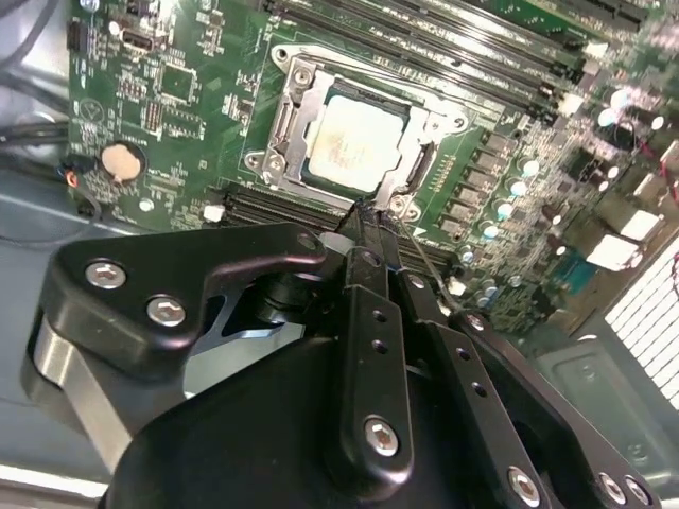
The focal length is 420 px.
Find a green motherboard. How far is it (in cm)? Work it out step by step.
Position in the image: (491, 121)
Endpoints: (73, 165), (672, 165)
Size in pixels = 672 − 73 = 599 px
Real size ≈ 30.6 cm
Distance = focal length × real size / size in pixels = 420 × 30.6 / 599 = 21.5 cm
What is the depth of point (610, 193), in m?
0.23
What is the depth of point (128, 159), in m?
0.22
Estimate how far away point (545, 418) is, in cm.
9.2
